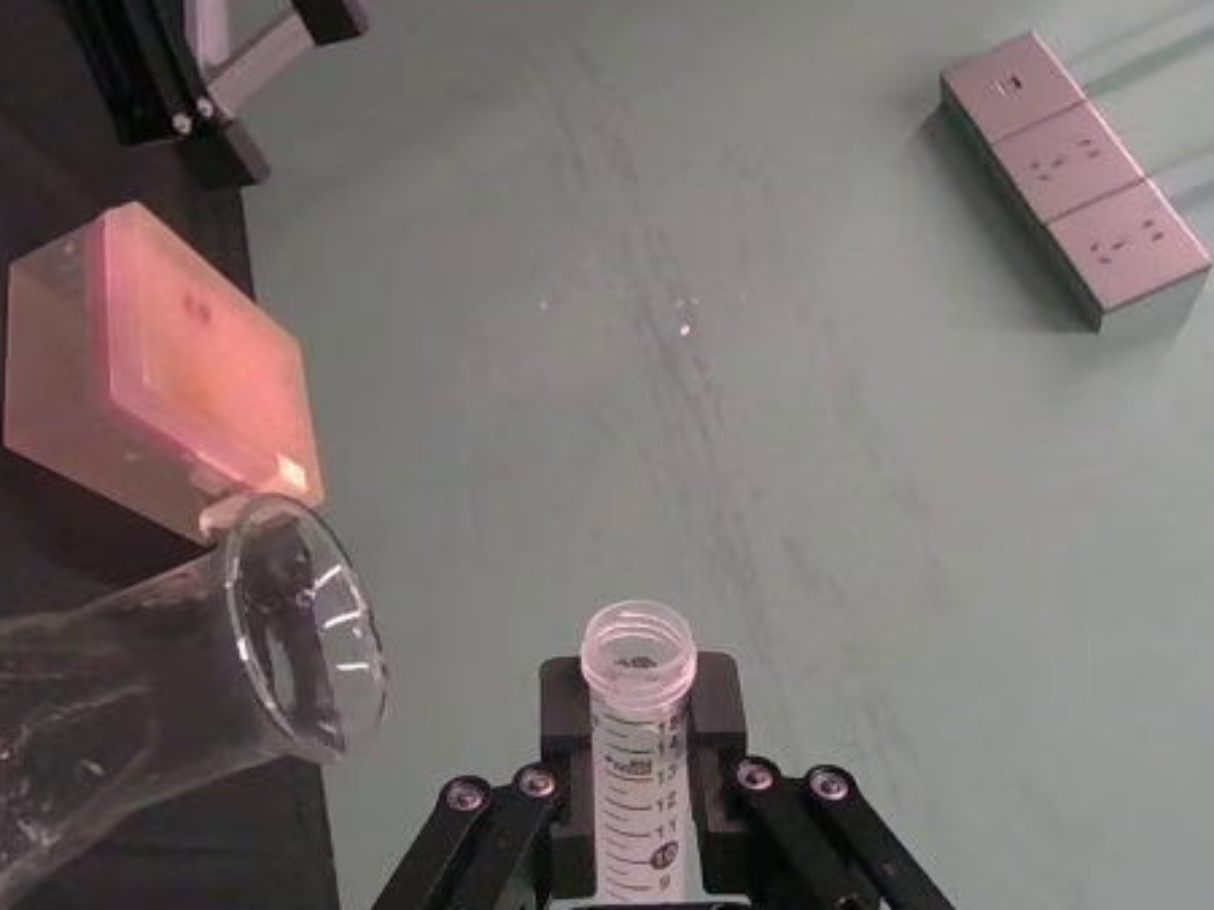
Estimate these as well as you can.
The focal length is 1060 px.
[request] Find the depth of the test tube at x=639, y=650. [mm]
[reply] 154 millimeters.
[request] How far does the pink tip box at x=154, y=383 lie from the point of view of this shot (mm)?
[reply] 349 millimeters.
[request] Tell me how wide the pink tip box at x=154, y=383 is. [mm]
[reply] 118 millimeters.
[request] Let me check the distance from the test tube at x=639, y=650 to the pink tip box at x=154, y=383. [mm]
[reply] 248 millimeters.
